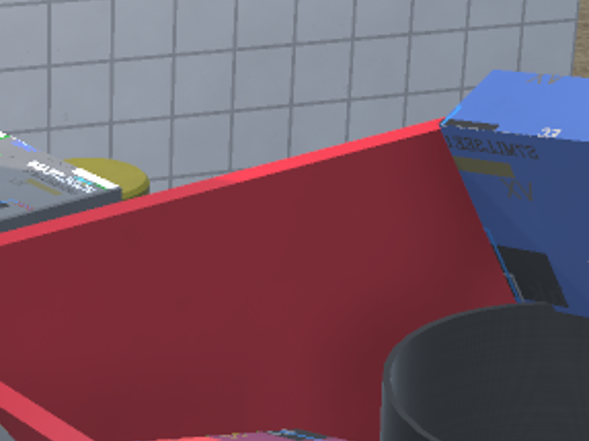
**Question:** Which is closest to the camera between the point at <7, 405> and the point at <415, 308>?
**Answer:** The point at <7, 405>.

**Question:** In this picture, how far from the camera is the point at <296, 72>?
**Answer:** Around 1341 mm.

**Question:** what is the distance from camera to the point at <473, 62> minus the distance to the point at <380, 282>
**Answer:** Around 525 mm.

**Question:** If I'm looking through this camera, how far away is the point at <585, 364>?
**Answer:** Around 890 mm.

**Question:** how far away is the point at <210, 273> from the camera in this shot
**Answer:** Around 798 mm.

